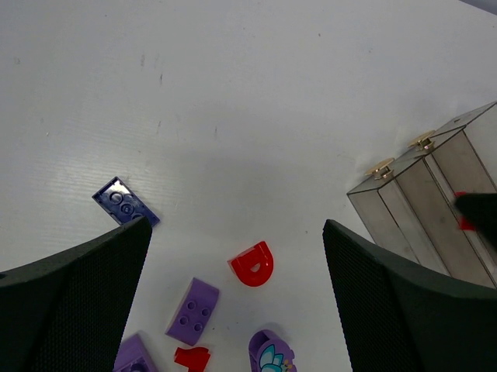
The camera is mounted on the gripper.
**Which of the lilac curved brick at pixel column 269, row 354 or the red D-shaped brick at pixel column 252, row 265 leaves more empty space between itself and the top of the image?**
the lilac curved brick

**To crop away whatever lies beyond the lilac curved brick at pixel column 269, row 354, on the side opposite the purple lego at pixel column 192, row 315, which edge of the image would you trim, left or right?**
right

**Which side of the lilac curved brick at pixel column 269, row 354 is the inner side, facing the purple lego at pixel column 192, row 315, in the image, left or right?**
left

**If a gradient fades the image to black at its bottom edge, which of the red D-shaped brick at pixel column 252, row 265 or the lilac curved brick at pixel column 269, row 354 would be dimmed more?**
the lilac curved brick

